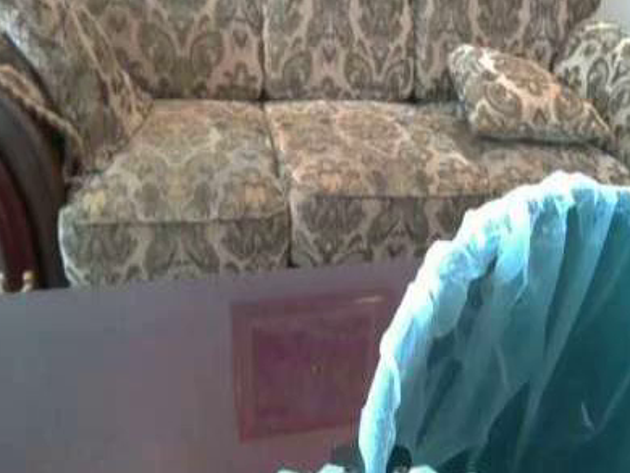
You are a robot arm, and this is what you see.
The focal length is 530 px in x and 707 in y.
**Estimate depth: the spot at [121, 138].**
About 139.7 centimetres.

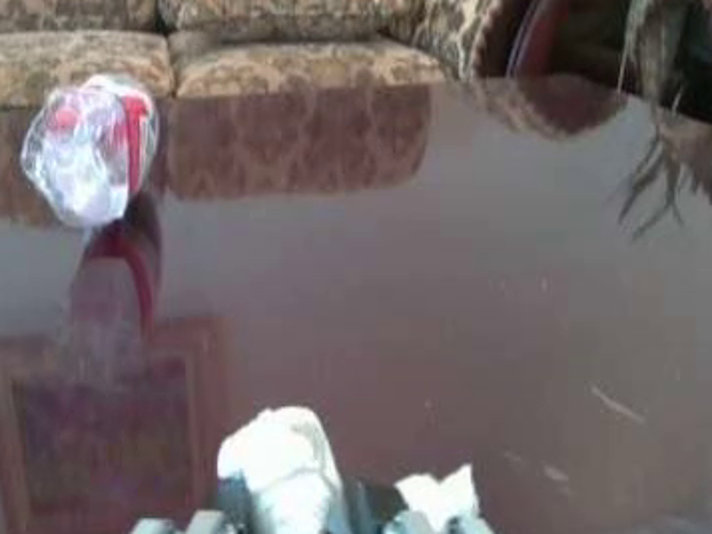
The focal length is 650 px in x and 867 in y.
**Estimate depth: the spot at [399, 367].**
About 29.6 centimetres.

